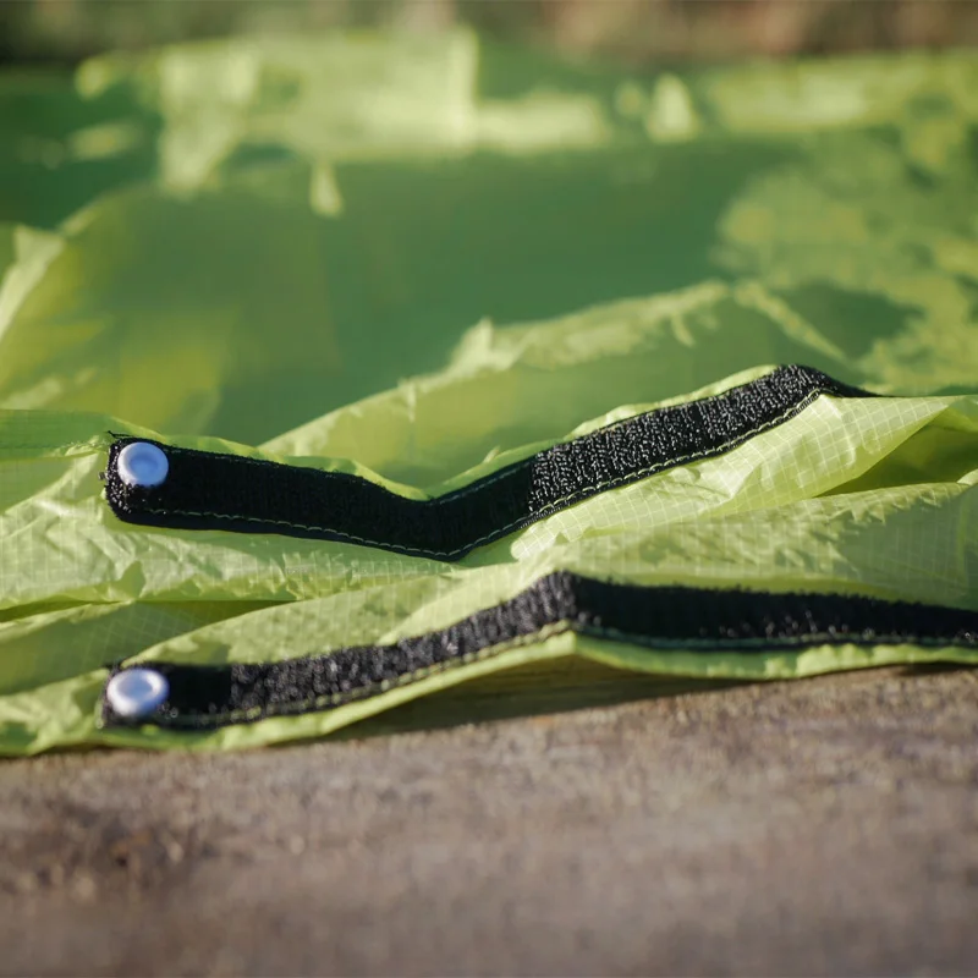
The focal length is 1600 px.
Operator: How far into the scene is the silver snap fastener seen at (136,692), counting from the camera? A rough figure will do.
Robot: 30 cm
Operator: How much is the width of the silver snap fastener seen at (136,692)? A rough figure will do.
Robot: 1 cm
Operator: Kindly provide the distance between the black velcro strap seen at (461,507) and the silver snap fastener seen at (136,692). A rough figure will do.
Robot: 8 cm
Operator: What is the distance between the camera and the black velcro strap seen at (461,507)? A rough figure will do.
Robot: 34 cm
